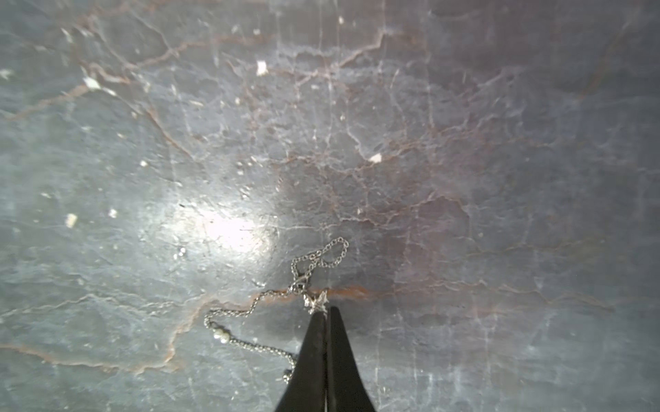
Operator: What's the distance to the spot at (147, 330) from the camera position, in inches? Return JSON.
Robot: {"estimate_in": 4.3}
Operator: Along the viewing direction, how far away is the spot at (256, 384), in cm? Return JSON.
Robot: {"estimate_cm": 11.6}
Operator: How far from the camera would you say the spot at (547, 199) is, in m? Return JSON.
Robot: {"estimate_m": 0.094}
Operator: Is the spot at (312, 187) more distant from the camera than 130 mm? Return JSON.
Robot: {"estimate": false}
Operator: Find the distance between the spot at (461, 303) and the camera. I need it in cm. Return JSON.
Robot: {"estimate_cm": 10.5}
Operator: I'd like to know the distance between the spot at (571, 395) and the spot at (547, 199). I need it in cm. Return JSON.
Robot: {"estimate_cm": 9.9}
